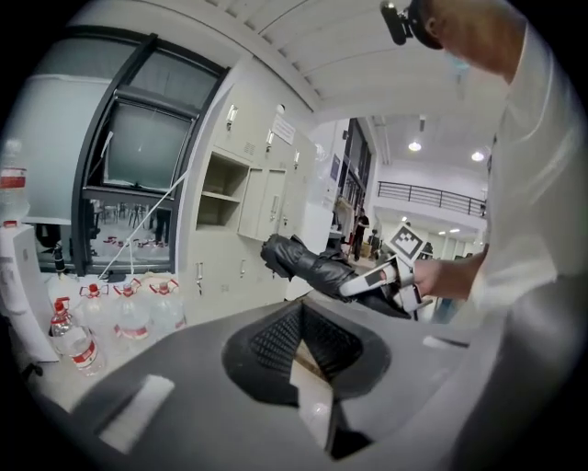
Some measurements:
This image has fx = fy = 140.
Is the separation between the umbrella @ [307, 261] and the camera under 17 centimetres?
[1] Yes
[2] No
2
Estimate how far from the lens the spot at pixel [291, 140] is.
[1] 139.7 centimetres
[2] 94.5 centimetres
2
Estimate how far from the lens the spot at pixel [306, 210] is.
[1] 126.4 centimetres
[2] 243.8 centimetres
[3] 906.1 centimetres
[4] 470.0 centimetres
1
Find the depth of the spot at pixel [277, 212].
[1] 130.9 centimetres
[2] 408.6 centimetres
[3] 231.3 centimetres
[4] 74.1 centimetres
4
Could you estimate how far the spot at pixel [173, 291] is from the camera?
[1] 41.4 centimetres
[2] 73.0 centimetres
2
